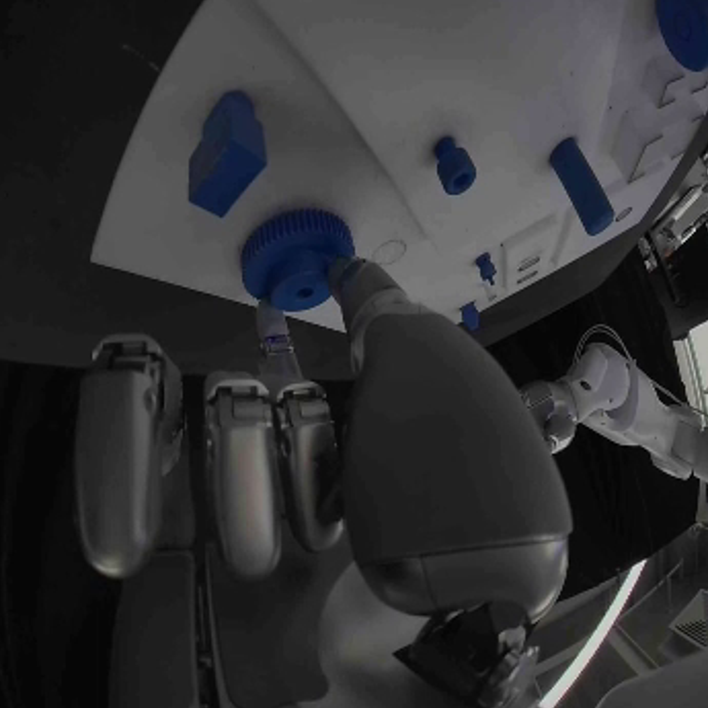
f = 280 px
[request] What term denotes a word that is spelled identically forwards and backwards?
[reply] A palindrome
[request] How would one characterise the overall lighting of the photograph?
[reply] Dim and subdued
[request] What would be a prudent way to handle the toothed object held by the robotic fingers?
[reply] Maintain a gentle but firm grip on its opposite sides and keep it level while moving it.
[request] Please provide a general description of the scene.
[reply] A grey robotic hand is gripping a blue toothed wheel at the edge of a white surface. Several other blue parts, including a rod and a block-like piece, are spread across that surface. A light-coloured robotic arm is visible in the background on the right.
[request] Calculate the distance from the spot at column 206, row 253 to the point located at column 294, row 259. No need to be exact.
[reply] The distance is about 0.04 metres.
